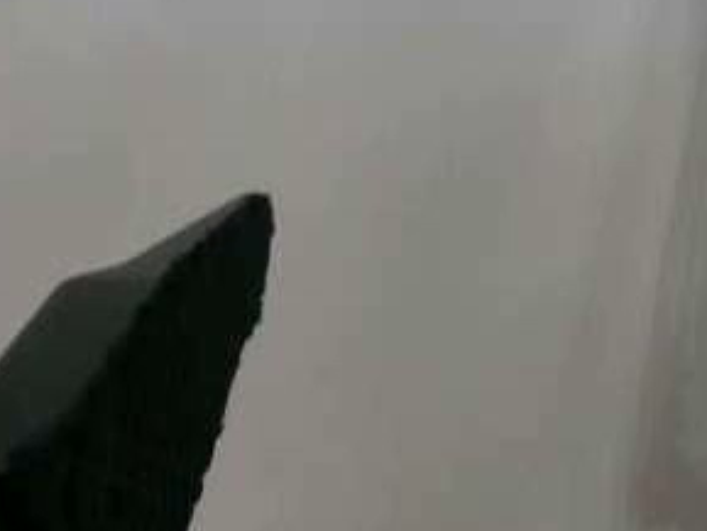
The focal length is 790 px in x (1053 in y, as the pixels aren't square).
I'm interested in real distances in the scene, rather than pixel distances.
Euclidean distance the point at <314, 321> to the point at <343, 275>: 3.0 cm
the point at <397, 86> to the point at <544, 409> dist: 18.3 cm
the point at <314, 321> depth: 50.8 cm
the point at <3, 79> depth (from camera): 49.2 cm
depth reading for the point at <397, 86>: 45.9 cm
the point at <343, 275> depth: 49.7 cm
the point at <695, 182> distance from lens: 39.9 cm
